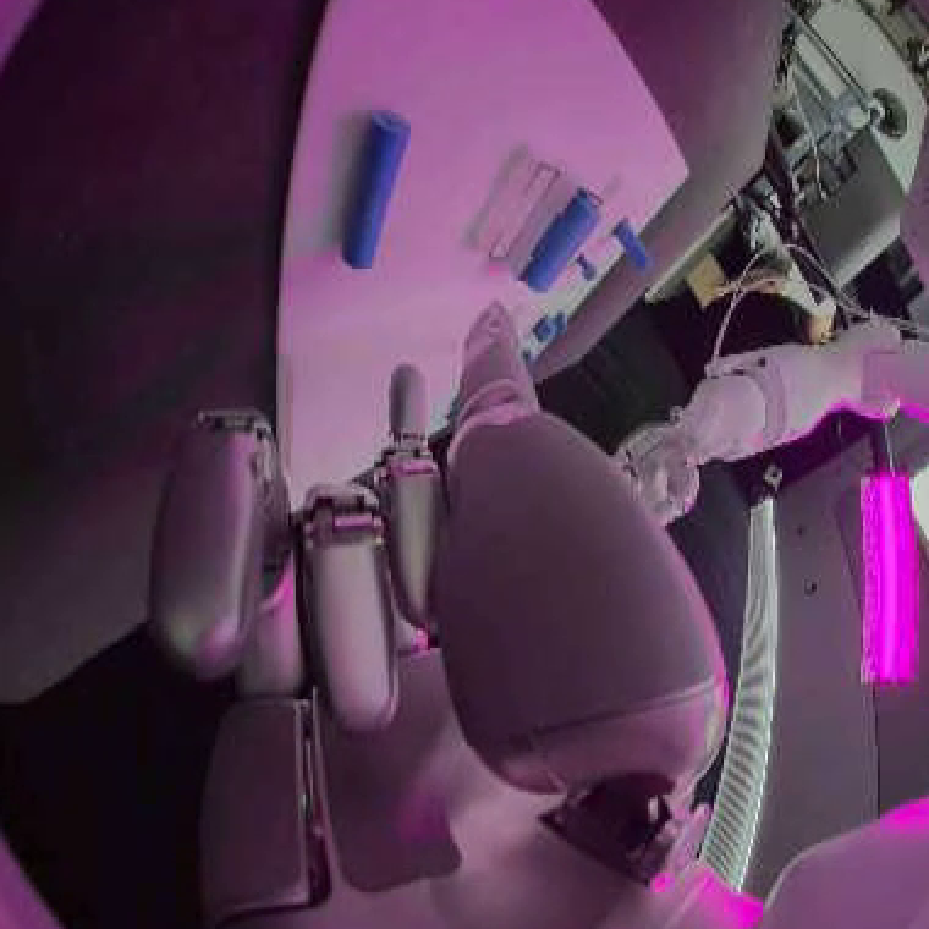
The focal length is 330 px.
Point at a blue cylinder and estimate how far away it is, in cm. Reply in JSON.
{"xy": [385, 145], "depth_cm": 8.3}
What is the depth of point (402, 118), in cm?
8.7
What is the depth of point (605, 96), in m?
0.130
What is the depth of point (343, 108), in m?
0.077
